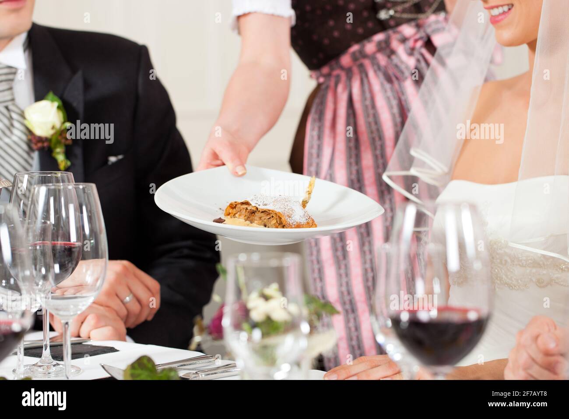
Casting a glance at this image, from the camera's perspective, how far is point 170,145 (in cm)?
195

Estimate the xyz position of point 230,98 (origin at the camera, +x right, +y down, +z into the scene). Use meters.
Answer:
(-0.14, -0.28, 1.48)

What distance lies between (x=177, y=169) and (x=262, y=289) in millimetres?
1469

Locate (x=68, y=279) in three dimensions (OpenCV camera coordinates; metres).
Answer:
(-0.28, 0.09, 0.76)

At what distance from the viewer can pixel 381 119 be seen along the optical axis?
1.97 m

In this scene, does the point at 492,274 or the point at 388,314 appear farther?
the point at 492,274

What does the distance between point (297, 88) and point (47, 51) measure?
206 centimetres

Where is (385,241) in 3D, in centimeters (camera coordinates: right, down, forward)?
(35, 11, 200)

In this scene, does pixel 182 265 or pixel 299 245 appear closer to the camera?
pixel 182 265

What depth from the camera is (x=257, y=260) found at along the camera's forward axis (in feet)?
1.74

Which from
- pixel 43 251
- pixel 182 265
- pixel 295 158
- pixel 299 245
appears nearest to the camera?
pixel 43 251

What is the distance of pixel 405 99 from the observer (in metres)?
1.96

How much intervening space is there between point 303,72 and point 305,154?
1713mm

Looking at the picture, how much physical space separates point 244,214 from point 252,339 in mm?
600

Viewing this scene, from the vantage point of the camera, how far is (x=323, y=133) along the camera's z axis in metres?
2.05

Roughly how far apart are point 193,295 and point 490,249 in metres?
0.89

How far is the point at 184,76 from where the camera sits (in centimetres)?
372

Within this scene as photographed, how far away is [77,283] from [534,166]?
97cm

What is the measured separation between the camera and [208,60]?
371cm

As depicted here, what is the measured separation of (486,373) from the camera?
91cm

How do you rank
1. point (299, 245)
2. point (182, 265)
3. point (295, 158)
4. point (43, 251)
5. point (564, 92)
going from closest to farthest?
point (43, 251) → point (564, 92) → point (182, 265) → point (295, 158) → point (299, 245)

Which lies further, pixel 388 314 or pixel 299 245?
pixel 299 245

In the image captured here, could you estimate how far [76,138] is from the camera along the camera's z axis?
69.6 inches
